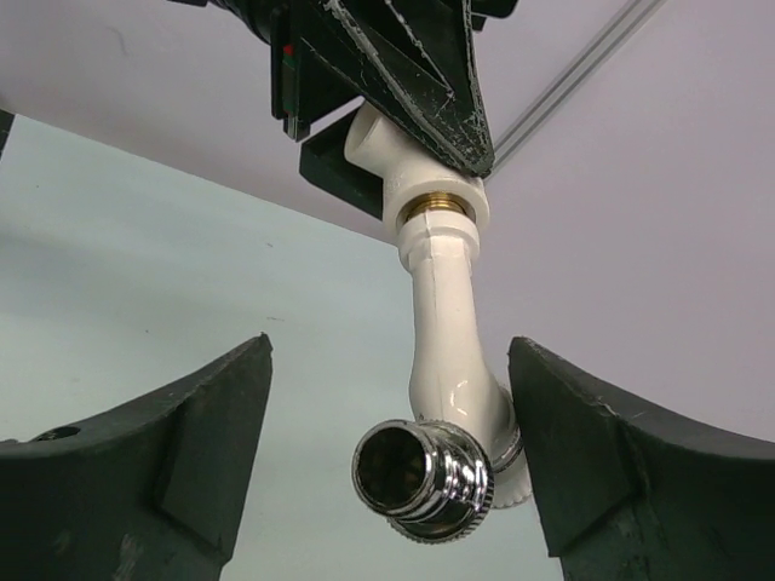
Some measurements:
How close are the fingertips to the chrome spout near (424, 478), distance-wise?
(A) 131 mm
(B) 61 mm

(B) 61 mm

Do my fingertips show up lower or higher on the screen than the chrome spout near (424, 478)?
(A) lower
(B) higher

(B) higher

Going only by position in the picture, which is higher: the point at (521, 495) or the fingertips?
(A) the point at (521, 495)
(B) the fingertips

(B) the fingertips

